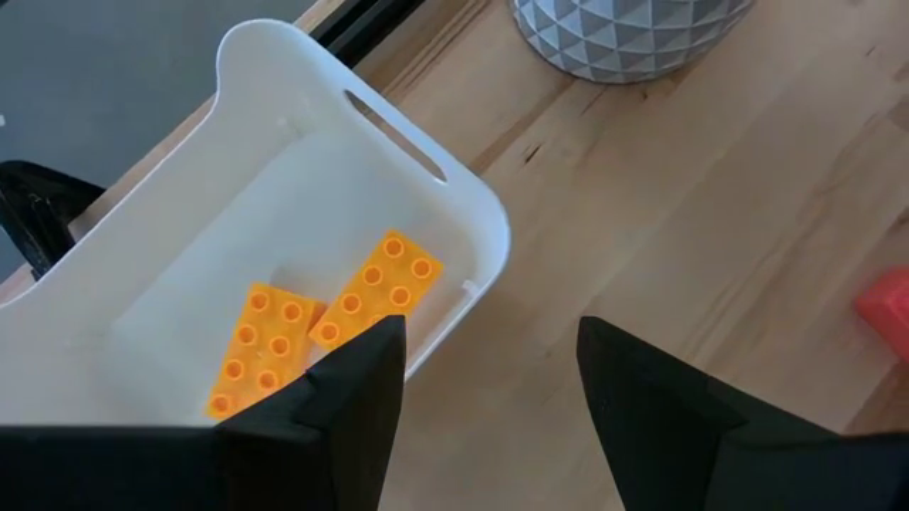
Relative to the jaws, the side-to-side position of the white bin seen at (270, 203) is 0.109 m to the left.
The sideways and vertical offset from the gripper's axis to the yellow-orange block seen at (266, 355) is 0.098 m to the left and 0.057 m down.
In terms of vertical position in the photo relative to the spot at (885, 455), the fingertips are further up.
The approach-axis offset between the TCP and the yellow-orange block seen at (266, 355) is 0.085 m.
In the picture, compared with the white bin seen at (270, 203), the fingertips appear lower.
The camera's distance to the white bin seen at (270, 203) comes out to 0.242 m.
